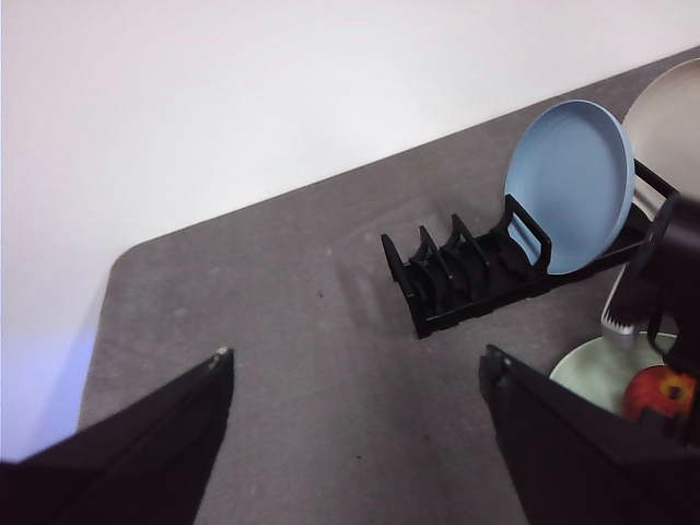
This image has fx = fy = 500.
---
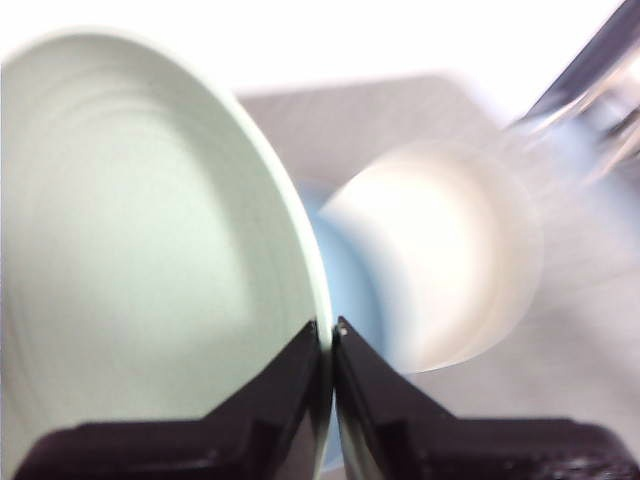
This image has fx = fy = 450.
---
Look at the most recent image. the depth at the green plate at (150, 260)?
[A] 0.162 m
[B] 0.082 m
A
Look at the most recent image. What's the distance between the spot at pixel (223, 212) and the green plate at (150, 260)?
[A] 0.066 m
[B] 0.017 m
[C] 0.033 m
C
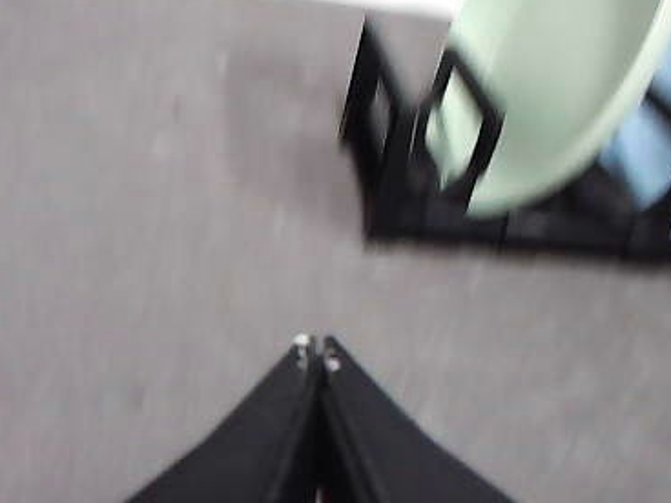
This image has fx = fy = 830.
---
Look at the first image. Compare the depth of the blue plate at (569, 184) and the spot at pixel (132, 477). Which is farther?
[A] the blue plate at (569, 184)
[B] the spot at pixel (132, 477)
A
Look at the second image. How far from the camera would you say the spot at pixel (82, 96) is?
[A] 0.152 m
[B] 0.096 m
A
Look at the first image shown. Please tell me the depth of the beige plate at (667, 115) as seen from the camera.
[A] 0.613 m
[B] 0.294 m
A
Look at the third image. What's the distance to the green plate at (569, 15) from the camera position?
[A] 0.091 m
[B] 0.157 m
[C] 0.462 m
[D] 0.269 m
C
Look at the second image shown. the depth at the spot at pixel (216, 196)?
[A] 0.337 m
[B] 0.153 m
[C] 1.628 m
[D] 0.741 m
B
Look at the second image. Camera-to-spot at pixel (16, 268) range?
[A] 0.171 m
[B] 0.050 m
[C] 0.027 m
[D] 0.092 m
A
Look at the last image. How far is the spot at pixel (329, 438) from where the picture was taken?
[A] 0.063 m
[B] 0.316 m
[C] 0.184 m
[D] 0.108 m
D
